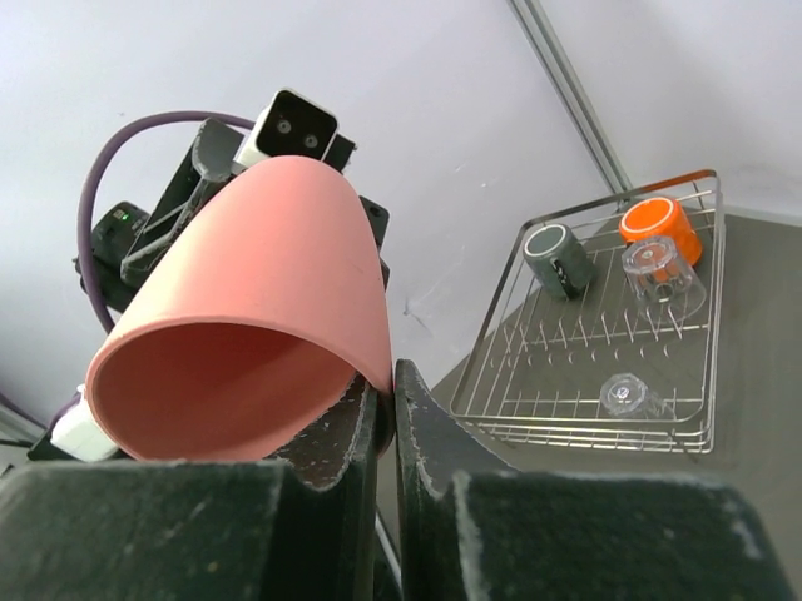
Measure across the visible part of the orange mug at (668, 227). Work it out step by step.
True span ≈ 9.7 cm
Edge pixels: (626, 213), (697, 237)
Span in pixels = sqrt((697 - 626)^2 + (237 - 213)^2) = 75 px
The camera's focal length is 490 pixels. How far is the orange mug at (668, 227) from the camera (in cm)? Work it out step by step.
Depth = focal length * true span / span in pixels = 490 * 9.7 / 75 = 63.4 cm
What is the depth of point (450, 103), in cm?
80.1
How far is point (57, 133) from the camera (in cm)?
64.4
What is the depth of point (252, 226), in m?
0.134
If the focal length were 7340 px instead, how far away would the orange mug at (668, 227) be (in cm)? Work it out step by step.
Depth = focal length * true span / span in pixels = 7340 * 9.7 / 75 = 949.3 cm
